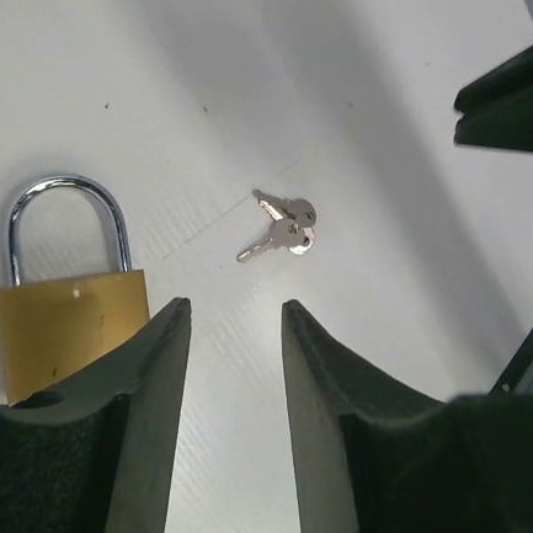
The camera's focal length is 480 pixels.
How far is the shackle located at (x=52, y=181) laterally from where the fingertips are? left by 0.088 meters
Of the small silver key located at (x=280, y=208) and the brass padlock located at (x=60, y=325), which do my fingertips lie closer to? the brass padlock
What advance is still needed to bring the fingertips level with the shackle located at (x=52, y=181)? 0.090 meters
